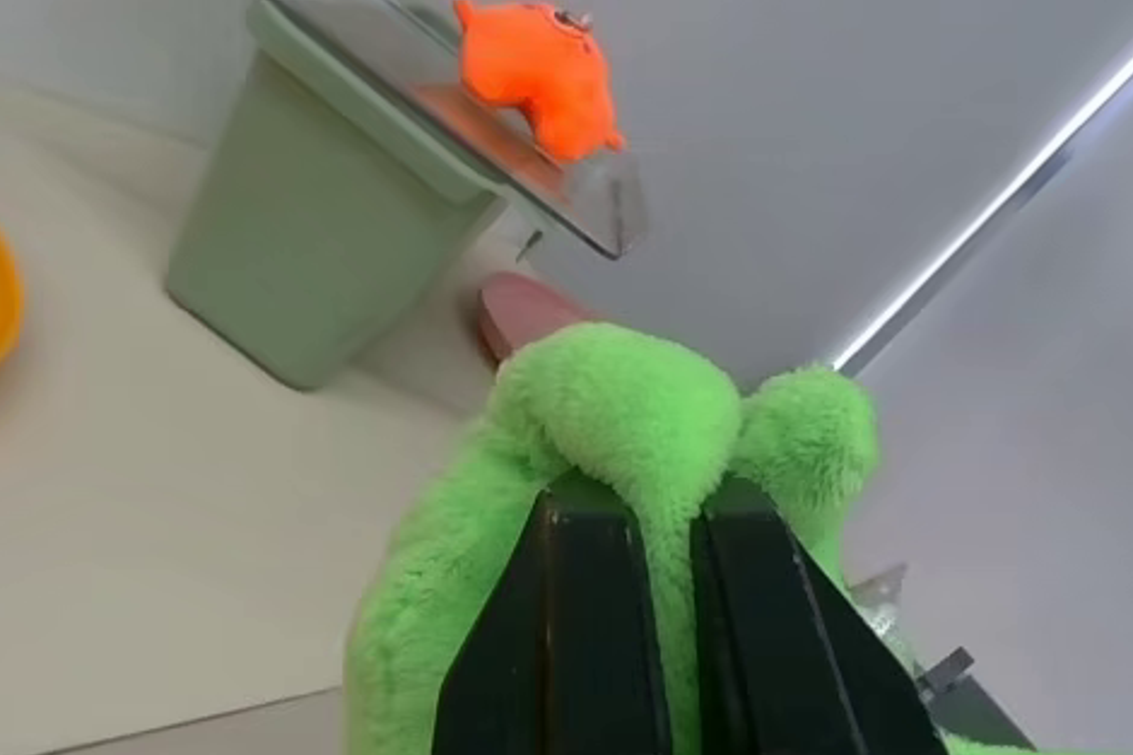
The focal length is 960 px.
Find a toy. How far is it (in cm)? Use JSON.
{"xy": [536, 61], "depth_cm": 50.6}
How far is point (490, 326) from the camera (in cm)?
63.4
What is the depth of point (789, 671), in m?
0.066
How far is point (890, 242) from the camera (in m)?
1.108
